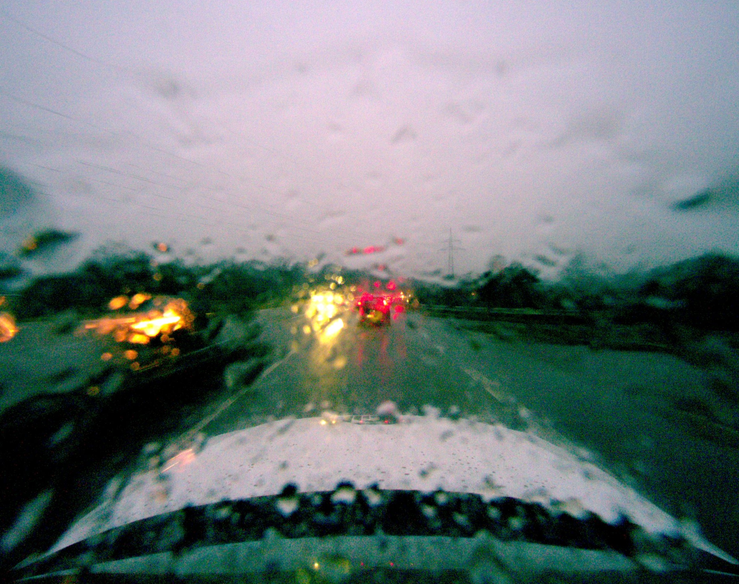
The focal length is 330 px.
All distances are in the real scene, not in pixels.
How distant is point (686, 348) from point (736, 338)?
2.03 meters

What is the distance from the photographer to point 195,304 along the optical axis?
40.4 feet

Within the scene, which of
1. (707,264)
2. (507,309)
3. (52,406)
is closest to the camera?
(52,406)

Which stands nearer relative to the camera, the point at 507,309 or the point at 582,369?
the point at 582,369

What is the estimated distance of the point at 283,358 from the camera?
756 cm

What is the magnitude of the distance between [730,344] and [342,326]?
1225 centimetres

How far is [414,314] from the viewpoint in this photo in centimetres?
2593

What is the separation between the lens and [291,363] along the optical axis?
728cm

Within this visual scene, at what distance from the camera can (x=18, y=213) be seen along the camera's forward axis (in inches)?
110

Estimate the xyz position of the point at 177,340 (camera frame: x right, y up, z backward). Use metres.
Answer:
(-6.21, -1.53, -10.46)

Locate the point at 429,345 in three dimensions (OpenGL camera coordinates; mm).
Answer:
(1745, -1515, -9523)

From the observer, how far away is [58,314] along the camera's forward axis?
3829 centimetres

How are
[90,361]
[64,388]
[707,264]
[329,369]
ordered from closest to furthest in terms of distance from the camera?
[64,388] → [329,369] → [90,361] → [707,264]

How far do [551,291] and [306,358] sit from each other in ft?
65.3

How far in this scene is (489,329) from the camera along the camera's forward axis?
12.3 meters

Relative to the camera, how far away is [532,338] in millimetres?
11148

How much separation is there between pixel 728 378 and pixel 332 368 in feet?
24.8

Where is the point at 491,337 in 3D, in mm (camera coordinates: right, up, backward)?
(4361, -1596, -11749)

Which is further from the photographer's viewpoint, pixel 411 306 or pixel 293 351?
pixel 411 306

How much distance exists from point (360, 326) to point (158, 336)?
23.7ft

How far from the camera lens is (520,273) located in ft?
91.0

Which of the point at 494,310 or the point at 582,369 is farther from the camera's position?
the point at 494,310

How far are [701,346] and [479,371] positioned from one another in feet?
26.7
